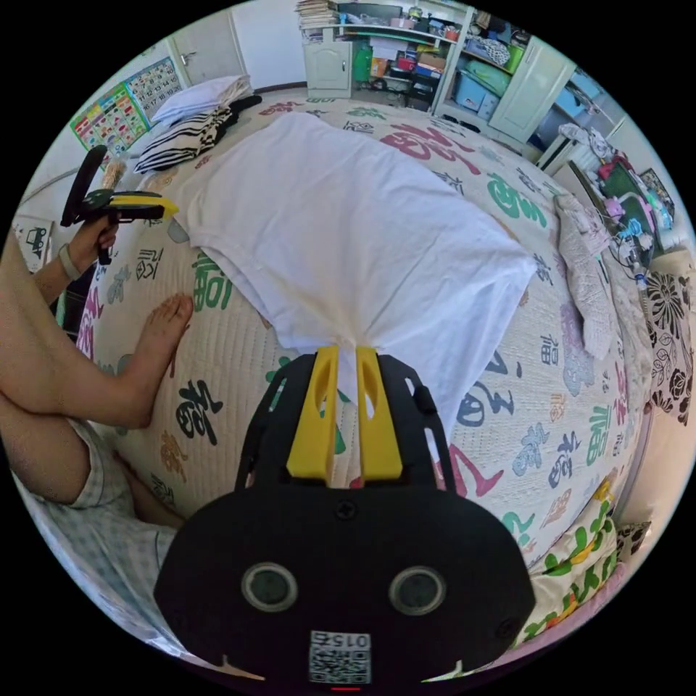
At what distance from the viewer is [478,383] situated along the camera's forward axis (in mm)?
201

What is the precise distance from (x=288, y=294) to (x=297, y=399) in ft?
0.487

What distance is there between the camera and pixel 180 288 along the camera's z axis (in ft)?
0.711

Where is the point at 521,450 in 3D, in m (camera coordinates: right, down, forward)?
(0.232, 0.132, 0.195)

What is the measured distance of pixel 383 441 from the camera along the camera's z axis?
6.7 centimetres

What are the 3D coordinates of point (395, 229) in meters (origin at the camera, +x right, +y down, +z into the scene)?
(0.056, -0.149, 0.217)

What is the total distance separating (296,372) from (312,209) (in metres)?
0.229

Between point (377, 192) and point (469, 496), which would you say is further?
point (377, 192)

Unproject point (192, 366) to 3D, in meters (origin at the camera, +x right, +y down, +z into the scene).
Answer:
(-0.186, 0.017, 0.200)

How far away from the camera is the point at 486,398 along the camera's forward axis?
0.200 meters

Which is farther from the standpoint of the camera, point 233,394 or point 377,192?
point 377,192

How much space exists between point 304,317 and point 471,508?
192 millimetres

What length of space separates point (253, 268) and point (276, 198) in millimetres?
117

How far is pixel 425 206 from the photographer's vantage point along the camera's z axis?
0.224m

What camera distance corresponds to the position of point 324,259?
21.0cm

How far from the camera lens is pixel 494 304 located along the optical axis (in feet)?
0.698

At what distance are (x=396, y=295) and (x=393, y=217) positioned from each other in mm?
112

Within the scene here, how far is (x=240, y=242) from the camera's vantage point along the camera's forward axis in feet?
0.690

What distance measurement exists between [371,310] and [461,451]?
0.184 meters

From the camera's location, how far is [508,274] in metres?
0.210
